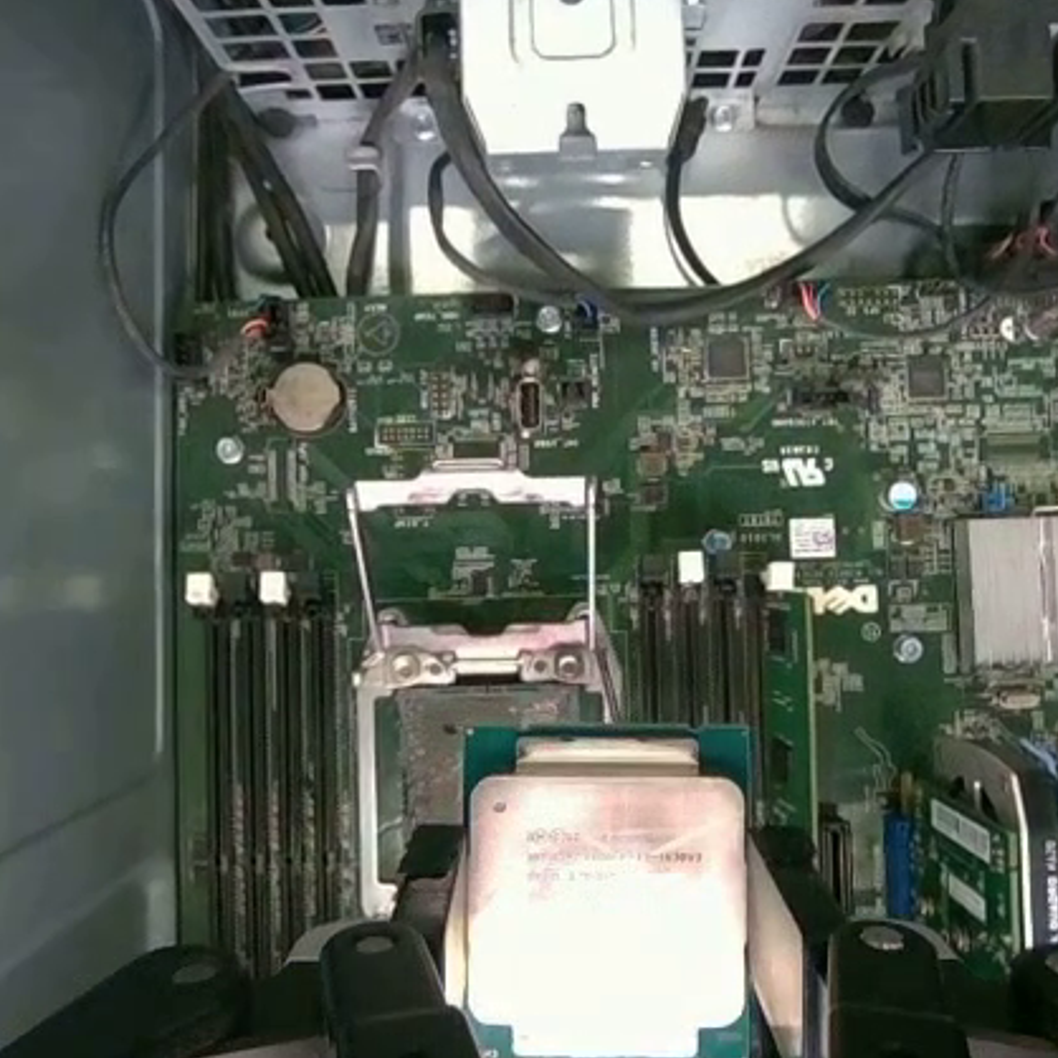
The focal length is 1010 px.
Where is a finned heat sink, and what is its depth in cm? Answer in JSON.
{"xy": [1044, 593], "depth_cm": 27.8}
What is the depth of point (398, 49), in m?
0.276
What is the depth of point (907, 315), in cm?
29.4
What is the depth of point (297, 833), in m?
0.283
